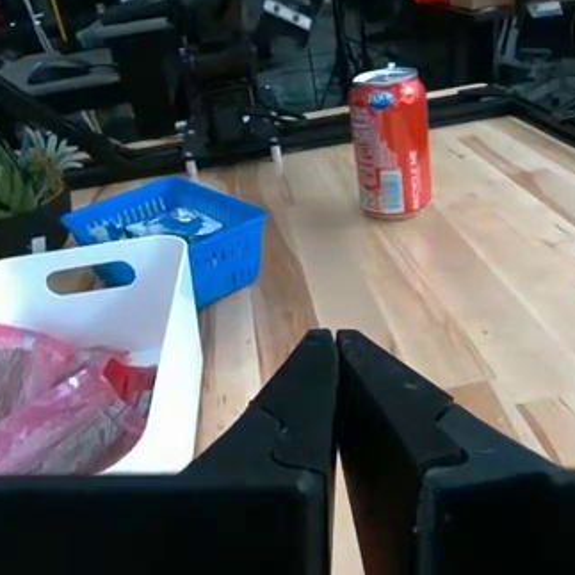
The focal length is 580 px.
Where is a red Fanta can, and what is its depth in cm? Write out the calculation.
Location: (387, 95)
Opposite edges: (385, 68), (395, 218)
Size in the image = √((395 - 385)² + (218 - 68)²) = 150 px
Real size ≈ 12.8 cm
Distance = focal length · real size / size in the image = 580 · 12.8 / 150 = 49.5 cm
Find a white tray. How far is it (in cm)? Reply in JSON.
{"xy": [137, 317], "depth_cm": 41.6}
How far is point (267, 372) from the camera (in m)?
0.358
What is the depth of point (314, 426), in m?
0.068
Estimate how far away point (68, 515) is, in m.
0.035
